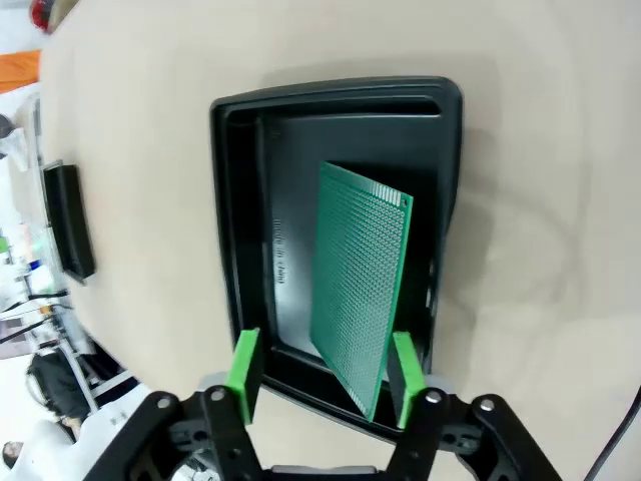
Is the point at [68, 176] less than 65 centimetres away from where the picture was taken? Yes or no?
yes
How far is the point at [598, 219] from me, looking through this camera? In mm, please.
121 millimetres
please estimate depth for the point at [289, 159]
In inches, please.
8 inches
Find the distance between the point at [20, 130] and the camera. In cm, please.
121 centimetres
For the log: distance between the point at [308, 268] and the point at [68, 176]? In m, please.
0.41 metres
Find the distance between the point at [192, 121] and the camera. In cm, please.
25 centimetres
